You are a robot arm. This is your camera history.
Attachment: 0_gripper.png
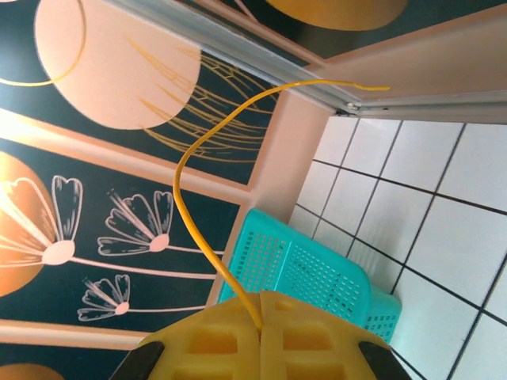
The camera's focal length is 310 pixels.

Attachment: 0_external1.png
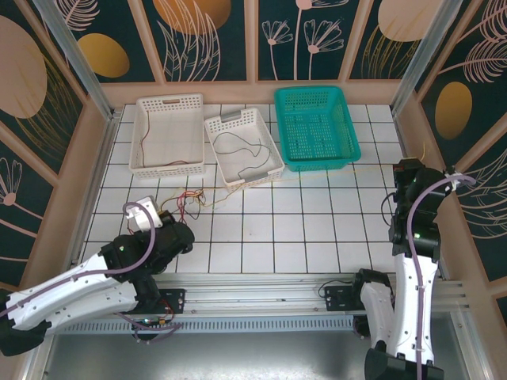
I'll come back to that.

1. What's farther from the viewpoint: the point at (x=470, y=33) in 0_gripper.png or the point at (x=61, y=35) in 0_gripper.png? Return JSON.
{"answer": "point at (x=61, y=35) in 0_gripper.png"}
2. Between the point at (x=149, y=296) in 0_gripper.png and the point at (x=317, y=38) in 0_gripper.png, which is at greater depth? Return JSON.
{"answer": "point at (x=149, y=296) in 0_gripper.png"}
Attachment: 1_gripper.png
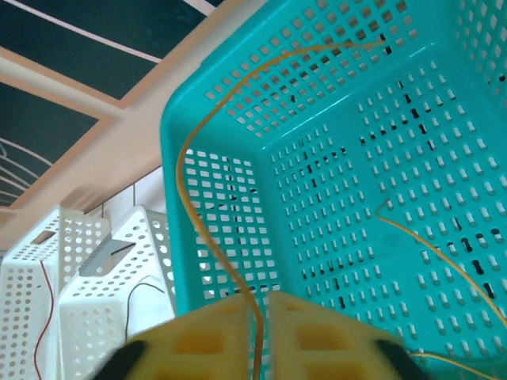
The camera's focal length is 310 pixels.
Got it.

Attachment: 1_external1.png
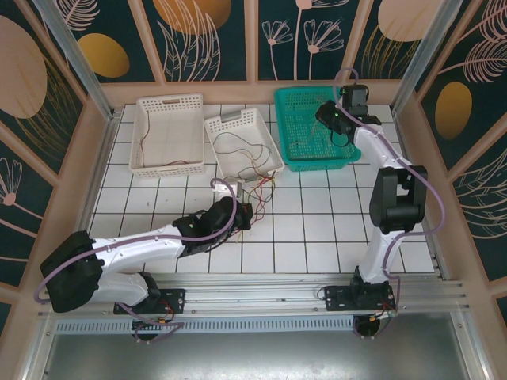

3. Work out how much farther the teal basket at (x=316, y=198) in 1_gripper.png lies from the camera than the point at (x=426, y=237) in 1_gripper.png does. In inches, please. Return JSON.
{"answer_in": 2.5}
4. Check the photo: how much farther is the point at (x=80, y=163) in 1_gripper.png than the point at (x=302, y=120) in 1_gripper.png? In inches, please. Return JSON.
{"answer_in": 5.0}
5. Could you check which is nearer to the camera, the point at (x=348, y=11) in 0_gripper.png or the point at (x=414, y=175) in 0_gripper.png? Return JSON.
{"answer": "point at (x=348, y=11) in 0_gripper.png"}
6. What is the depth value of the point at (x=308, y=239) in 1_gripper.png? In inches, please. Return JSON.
{"answer_in": 11.2}
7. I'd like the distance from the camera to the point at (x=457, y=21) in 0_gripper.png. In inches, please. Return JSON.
{"answer_in": 12.1}
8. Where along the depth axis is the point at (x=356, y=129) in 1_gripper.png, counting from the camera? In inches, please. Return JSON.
{"answer_in": 10.9}
